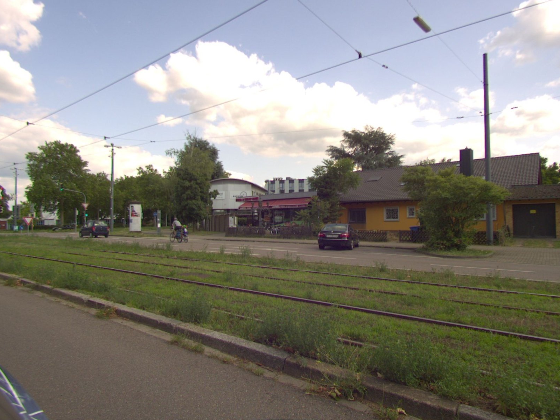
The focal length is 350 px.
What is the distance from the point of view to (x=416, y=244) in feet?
74.9

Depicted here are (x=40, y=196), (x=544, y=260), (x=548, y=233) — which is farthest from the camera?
(x=40, y=196)

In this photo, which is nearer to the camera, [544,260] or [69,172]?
[544,260]

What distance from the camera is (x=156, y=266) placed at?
37.5 feet

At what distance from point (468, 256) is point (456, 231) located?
2.96 metres

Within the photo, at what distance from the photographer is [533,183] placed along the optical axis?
26.3 meters

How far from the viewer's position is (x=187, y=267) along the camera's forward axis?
1103 cm

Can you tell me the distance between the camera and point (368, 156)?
59.6m

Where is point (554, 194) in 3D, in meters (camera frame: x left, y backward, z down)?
(-17.90, -22.46, -0.99)

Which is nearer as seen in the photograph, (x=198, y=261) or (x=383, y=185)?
(x=198, y=261)

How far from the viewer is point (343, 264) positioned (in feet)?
40.5

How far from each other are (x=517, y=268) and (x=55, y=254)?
18978 millimetres

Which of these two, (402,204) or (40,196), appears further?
(40,196)

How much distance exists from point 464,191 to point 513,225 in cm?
1093

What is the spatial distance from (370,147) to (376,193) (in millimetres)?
28720

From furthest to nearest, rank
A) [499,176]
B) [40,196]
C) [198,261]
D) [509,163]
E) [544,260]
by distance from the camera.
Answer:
[40,196] → [509,163] → [499,176] → [544,260] → [198,261]

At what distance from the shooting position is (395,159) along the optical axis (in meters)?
59.9

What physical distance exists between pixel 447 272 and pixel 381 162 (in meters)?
49.6

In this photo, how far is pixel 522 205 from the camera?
2367 cm

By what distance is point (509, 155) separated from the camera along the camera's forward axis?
110ft

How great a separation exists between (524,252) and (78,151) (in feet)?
264

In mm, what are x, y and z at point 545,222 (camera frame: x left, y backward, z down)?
(-17551, -22868, 778)

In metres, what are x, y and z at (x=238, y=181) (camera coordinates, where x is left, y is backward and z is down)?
(8.10, -68.69, -5.40)
